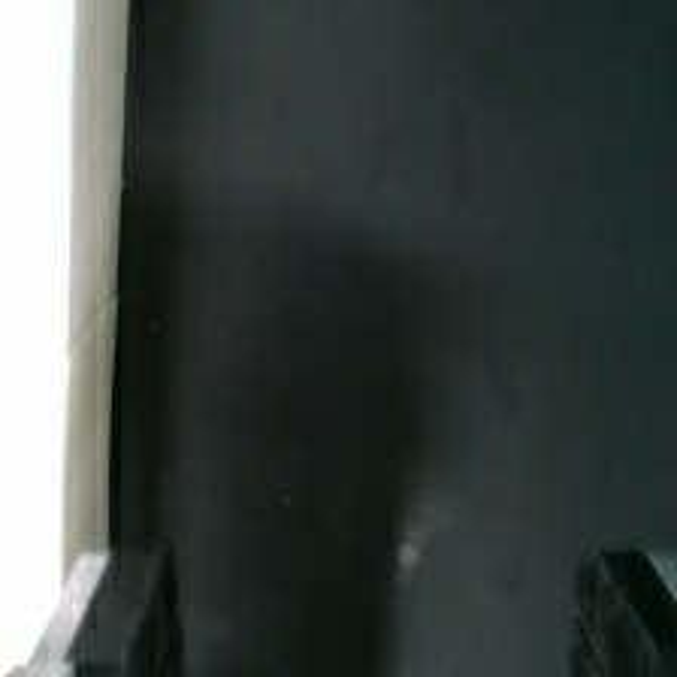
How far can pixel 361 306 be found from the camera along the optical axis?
141 mm

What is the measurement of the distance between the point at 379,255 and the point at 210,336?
0.05 meters

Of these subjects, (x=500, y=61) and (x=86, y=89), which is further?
(x=500, y=61)

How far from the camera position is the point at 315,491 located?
15.1cm

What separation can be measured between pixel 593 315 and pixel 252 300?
0.10m

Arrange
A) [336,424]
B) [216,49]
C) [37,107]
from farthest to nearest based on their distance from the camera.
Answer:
[336,424], [216,49], [37,107]

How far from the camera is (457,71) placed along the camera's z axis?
0.13m

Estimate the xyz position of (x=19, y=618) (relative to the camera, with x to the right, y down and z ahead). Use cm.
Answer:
(-8.3, 4.1, 12.2)

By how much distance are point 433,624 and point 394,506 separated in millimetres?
29

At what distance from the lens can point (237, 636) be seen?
15.9 centimetres

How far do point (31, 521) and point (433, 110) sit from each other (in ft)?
0.39

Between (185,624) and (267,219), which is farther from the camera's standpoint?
(185,624)

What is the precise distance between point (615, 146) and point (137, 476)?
5.94 inches

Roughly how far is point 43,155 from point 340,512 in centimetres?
9.7

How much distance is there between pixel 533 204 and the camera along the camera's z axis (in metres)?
0.14

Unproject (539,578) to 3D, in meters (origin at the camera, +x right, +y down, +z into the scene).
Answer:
(0.066, 0.047, 0.161)

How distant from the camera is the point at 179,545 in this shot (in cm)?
15.1

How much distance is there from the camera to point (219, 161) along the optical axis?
131 mm

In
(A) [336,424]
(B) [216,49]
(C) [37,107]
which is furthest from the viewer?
(A) [336,424]

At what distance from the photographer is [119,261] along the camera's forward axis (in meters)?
0.13

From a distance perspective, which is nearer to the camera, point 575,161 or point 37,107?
point 37,107

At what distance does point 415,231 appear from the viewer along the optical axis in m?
0.14

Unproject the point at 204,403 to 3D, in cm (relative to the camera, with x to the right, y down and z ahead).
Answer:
(-4.2, 1.2, 14.3)
